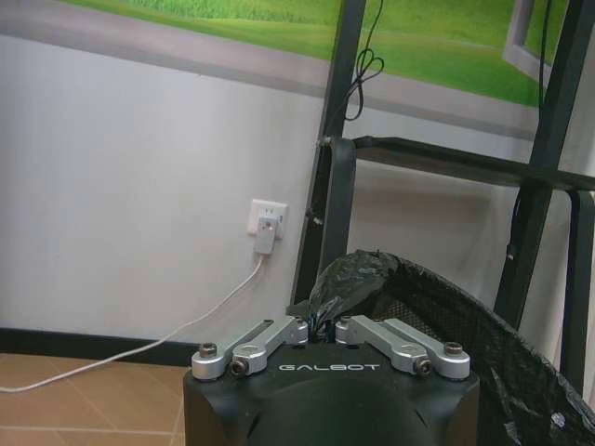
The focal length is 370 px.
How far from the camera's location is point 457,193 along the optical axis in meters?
0.944

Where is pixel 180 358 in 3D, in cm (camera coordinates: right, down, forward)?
(-28.9, 32.0, 89.8)

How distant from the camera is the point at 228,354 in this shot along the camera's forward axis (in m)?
0.154

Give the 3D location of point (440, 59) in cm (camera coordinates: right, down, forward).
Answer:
(34.5, -41.3, 88.3)

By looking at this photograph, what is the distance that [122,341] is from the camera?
87.1 centimetres

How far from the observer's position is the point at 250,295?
907mm

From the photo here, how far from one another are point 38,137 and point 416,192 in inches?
34.56

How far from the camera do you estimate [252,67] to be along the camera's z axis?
0.822m

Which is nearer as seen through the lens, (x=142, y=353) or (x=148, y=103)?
(x=148, y=103)

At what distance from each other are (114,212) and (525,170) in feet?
2.756

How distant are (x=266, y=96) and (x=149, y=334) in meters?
0.634

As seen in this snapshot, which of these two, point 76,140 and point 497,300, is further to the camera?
point 497,300

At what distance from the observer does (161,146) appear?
821mm

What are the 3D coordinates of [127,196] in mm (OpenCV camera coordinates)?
(-387, -73, 828)

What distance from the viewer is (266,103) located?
33.06 inches

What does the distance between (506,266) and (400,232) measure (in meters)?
0.269

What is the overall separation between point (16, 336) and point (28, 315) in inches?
2.12

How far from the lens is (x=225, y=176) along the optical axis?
33.57 inches

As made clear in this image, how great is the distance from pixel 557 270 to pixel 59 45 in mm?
1233

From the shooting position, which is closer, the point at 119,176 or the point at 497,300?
the point at 119,176

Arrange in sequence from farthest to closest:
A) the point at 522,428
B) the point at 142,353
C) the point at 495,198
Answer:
the point at 495,198, the point at 142,353, the point at 522,428

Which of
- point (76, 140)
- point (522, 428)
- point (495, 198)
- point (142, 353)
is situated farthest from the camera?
point (495, 198)

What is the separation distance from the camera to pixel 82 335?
2.814 ft
